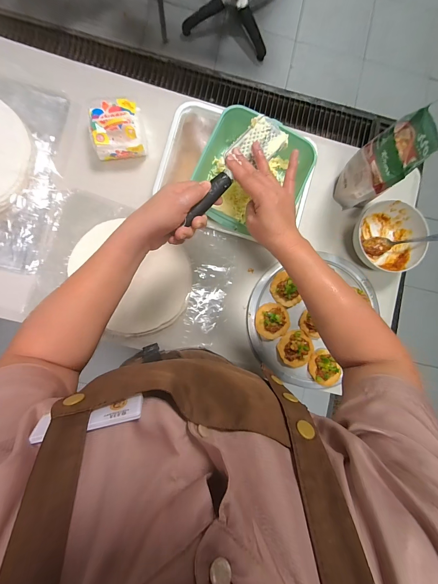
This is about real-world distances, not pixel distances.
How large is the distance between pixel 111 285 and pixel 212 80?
6.016 feet

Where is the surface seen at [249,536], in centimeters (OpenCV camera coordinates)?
(1.6, 13.3, 14.3)

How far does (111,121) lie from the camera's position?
1.764 feet

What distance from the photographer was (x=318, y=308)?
35.6 cm

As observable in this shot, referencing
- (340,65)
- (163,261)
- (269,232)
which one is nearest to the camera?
(269,232)

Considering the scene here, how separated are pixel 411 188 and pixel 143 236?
0.72m

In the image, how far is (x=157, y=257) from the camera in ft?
1.90

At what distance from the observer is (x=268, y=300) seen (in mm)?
617

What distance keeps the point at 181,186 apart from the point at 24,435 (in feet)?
0.99

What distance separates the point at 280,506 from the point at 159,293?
0.46 meters

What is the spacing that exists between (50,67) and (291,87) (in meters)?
1.45

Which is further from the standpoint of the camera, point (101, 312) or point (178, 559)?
point (101, 312)

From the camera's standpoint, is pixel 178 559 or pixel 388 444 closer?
pixel 178 559

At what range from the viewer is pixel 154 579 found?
0.13 metres

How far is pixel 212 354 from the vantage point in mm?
467

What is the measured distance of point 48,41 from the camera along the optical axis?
1448 mm

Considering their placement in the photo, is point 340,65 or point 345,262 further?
point 340,65

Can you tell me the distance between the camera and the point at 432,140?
0.48m

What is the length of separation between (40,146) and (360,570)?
786mm

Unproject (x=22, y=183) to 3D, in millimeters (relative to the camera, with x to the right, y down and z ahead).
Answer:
(-410, -225, 548)

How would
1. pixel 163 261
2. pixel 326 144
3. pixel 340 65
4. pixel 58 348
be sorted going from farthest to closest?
pixel 340 65 > pixel 326 144 > pixel 163 261 > pixel 58 348

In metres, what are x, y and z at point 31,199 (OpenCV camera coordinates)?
(-0.402, -0.199, 0.565)

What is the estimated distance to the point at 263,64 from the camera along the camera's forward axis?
1610 millimetres
